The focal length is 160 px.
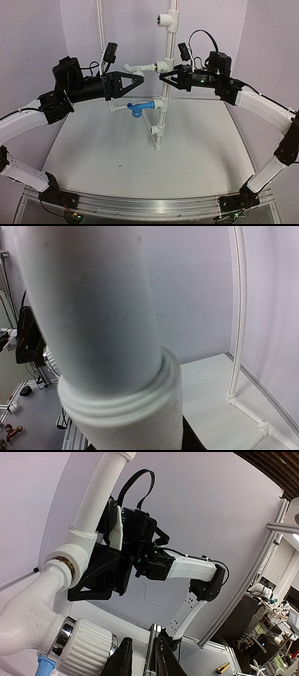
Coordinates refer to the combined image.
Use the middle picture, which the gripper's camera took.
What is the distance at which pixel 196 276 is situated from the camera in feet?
2.18

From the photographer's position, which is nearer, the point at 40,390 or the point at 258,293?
the point at 258,293

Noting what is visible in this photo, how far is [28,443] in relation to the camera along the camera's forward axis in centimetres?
43.2

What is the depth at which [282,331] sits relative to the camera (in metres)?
0.44

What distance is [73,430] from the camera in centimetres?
50.6

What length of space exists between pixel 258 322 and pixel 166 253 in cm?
49.2

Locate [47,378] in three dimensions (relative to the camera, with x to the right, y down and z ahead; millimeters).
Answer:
(-549, 222, 759)

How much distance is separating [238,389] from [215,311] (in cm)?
39.0

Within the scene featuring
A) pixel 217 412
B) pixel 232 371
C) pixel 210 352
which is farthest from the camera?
pixel 210 352

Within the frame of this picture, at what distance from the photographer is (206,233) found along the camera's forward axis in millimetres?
584

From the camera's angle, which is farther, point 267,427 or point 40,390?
point 40,390

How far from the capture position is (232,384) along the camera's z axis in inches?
19.40

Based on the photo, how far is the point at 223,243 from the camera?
0.61 meters

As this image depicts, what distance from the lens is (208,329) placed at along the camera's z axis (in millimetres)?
783

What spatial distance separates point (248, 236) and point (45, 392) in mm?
1223

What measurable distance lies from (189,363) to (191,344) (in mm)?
102

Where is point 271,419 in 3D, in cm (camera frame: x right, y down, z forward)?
(45.2, 29.2, 40.5)
